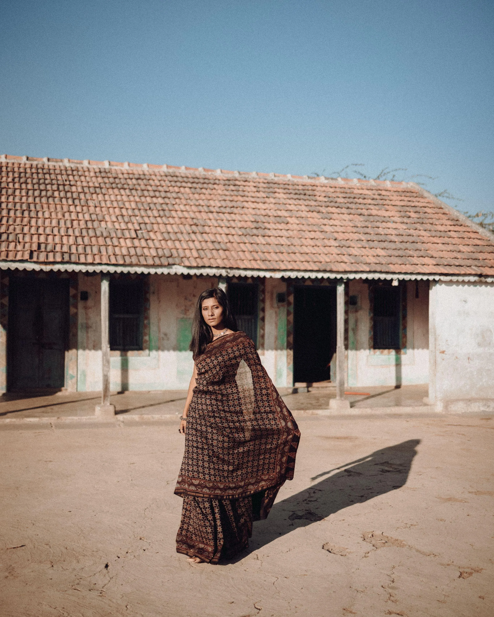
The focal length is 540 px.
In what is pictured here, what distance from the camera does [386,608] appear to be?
10.5 feet

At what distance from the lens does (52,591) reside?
335 centimetres

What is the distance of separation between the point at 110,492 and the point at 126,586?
2.00m

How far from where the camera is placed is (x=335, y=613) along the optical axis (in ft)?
10.3

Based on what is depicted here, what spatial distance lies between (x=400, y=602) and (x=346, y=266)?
23.4 ft

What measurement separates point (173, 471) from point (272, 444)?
271 cm

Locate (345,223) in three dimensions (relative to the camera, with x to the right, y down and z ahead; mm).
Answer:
(2091, -1794, 11508)

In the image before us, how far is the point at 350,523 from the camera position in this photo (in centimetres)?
458

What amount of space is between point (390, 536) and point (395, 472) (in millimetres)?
1937

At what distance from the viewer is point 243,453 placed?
371cm

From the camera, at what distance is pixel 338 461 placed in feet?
21.7

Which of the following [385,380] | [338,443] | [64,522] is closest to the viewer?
[64,522]

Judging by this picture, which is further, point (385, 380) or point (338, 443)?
point (385, 380)

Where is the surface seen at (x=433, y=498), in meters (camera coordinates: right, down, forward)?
(1.80, 1.83, 5.25)

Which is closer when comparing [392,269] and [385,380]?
[392,269]

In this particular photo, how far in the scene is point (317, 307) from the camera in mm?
13367

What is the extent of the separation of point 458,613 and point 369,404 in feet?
23.8

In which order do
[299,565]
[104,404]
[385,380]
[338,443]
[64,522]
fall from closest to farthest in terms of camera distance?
1. [299,565]
2. [64,522]
3. [338,443]
4. [104,404]
5. [385,380]

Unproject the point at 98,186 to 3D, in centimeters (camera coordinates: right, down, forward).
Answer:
(-315, -259, 1152)

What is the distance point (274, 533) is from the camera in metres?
4.36

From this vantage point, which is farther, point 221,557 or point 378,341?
point 378,341

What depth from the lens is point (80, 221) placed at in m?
10.1

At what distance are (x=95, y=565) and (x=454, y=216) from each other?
11104mm
